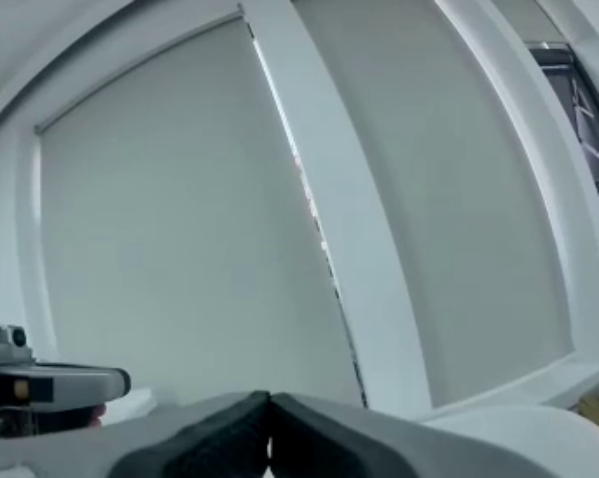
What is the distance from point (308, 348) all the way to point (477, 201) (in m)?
0.928

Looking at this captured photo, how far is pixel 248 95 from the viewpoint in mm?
1180

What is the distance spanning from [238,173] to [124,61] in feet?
3.672

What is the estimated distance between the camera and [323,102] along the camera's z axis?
0.965 m

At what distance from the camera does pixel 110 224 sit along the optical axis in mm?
1152

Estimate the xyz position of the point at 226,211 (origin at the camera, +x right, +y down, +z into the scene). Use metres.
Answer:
(-0.314, -0.121, 1.111)

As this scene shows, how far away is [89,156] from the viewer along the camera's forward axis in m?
1.222

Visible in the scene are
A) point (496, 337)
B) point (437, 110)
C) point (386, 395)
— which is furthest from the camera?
point (437, 110)

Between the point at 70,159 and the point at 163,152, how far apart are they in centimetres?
71.4

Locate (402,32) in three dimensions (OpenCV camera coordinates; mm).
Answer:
(549, -1057, 1164)

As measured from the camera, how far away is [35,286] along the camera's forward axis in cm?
107.7

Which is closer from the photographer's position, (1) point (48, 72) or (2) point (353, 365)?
(2) point (353, 365)

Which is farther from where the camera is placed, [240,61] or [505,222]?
[240,61]

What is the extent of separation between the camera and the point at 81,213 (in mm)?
1179

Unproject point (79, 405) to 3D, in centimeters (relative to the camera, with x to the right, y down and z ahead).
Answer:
(-16.4, 12.6, 13.5)

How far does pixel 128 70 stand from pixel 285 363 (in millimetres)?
1860

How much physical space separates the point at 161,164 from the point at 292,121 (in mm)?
678

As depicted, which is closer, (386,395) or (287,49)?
(386,395)

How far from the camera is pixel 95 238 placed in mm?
1152

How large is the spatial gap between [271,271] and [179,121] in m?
0.885

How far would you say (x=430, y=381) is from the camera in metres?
0.947

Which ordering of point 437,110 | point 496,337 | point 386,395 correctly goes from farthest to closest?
point 437,110, point 496,337, point 386,395

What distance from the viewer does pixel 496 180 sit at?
1032 mm
